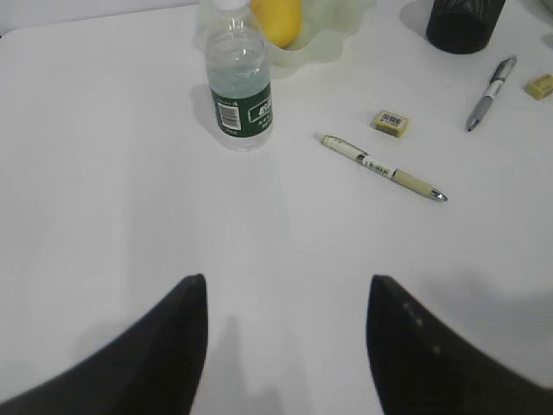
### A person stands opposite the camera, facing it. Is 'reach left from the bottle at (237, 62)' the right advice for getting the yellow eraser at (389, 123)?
yes

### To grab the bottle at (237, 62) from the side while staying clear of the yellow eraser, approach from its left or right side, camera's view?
left

